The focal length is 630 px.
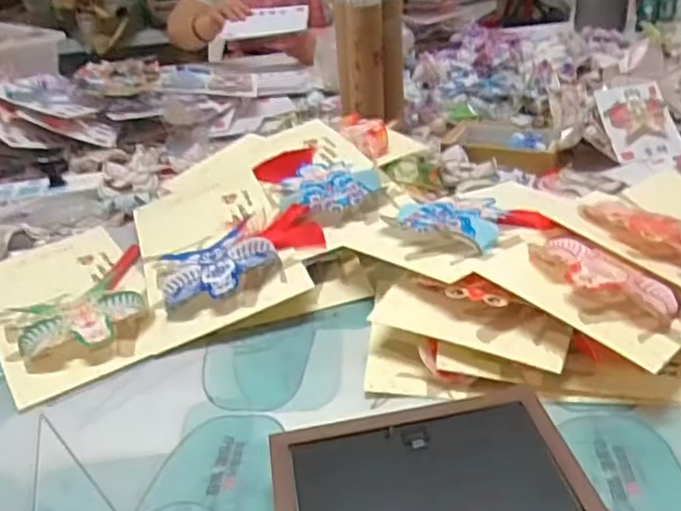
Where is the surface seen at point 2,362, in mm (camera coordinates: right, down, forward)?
(-339, 108, 636)

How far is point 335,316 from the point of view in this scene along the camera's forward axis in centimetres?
66.6

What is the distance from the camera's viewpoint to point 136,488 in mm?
487

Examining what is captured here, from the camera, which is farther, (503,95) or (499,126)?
(503,95)

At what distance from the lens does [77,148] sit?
109.4 cm

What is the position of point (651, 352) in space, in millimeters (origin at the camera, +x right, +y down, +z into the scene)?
(248, 78, 504)

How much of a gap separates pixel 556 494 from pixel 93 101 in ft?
3.494

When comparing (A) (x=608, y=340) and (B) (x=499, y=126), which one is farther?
(B) (x=499, y=126)

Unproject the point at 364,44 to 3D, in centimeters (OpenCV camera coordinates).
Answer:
(3.9, -34.5, 103.3)

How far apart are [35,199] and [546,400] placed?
2.567ft

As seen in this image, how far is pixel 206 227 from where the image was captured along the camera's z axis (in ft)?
2.691

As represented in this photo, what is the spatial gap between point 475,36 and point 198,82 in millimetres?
703

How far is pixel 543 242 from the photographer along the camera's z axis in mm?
639

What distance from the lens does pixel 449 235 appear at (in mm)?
642

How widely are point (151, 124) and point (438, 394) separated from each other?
2.823ft

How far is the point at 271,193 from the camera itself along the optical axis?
83.5 cm

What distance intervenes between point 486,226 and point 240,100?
0.818m

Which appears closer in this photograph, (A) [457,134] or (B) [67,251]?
(B) [67,251]

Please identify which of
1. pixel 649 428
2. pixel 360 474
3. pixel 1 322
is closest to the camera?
pixel 360 474

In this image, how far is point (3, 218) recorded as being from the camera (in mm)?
919

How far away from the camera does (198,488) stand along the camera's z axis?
484mm

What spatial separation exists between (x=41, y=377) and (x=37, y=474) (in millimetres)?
125

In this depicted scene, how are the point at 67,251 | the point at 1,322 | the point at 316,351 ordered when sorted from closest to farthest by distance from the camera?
the point at 316,351, the point at 1,322, the point at 67,251
